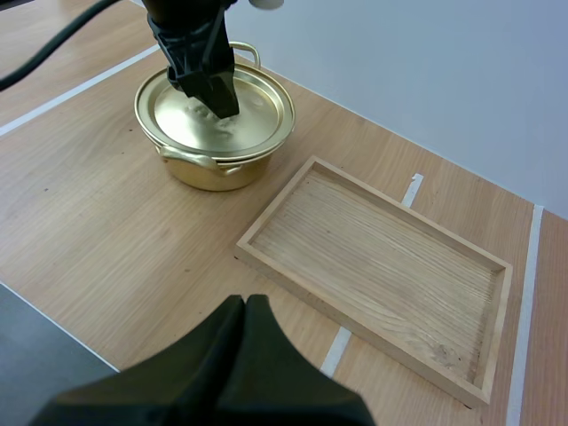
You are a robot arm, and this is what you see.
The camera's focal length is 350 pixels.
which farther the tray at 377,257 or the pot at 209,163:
The tray
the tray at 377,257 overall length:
26.3 cm
